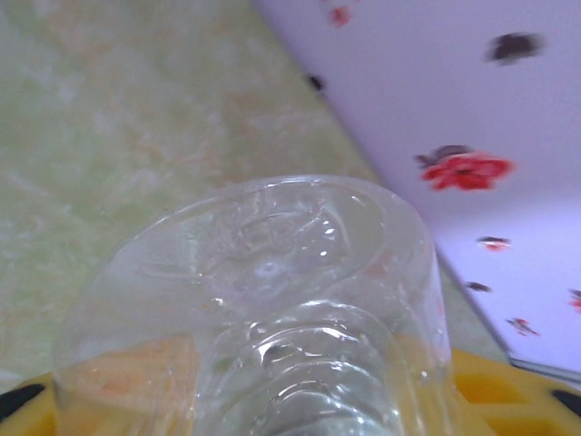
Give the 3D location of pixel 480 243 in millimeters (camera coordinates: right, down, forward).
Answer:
(309, 43, 576)

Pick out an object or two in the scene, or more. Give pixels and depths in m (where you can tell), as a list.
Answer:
- clear plastic bottle (273, 301)
- lilac wall (454, 74): 0.386 m
- mottled green table (110, 136): 0.317 m

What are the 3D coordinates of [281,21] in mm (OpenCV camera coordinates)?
(-11, -242, 437)

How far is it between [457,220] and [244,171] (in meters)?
0.36

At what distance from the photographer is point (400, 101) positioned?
1.459 ft

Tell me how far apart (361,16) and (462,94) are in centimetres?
14.2

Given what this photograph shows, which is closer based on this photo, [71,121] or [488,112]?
[71,121]

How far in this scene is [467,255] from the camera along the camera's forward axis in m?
0.61

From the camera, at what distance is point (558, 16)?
1.002 feet

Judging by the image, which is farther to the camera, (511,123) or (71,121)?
(511,123)

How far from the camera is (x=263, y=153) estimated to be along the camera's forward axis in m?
0.42

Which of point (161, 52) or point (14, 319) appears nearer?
point (14, 319)

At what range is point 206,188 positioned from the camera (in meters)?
0.37

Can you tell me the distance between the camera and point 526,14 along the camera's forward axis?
0.32 meters

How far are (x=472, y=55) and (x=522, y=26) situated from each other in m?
0.05

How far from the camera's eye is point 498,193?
481 mm

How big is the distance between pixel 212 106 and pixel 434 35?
243mm

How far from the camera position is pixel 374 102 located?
1.524ft
